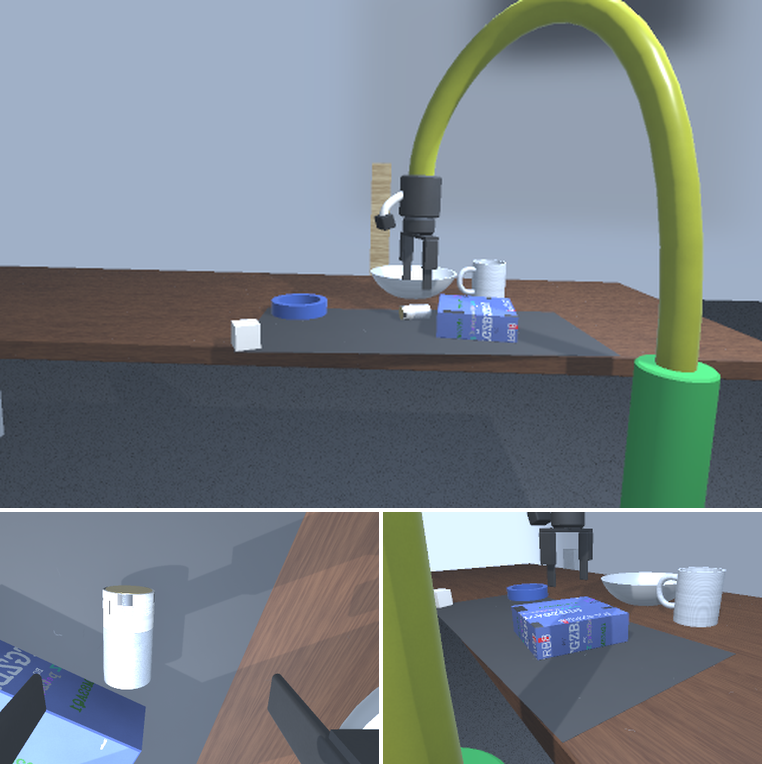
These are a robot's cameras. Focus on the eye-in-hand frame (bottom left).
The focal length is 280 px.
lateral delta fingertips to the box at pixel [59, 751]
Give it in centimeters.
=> 4.9 centimeters to the left.
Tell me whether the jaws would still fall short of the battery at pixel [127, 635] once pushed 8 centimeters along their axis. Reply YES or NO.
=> NO
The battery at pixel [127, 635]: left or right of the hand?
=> For the battery at pixel [127, 635], it's left.
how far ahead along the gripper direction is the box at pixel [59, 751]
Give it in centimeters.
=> Around 1.7 centimeters to go.
